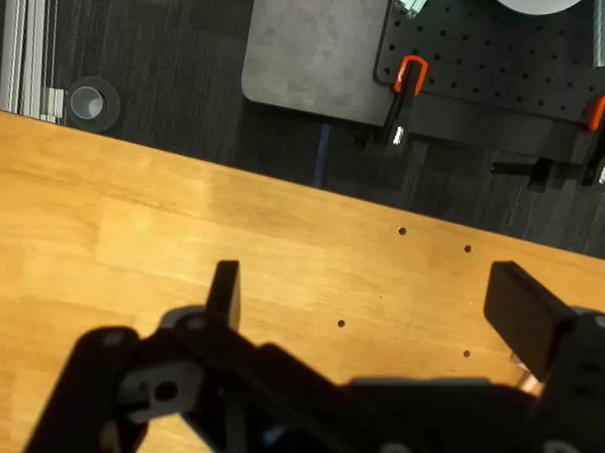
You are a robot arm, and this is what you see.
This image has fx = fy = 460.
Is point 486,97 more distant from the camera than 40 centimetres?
yep
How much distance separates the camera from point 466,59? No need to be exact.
55 centimetres
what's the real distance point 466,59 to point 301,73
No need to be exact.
19 centimetres
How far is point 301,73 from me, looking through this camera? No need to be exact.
56 centimetres
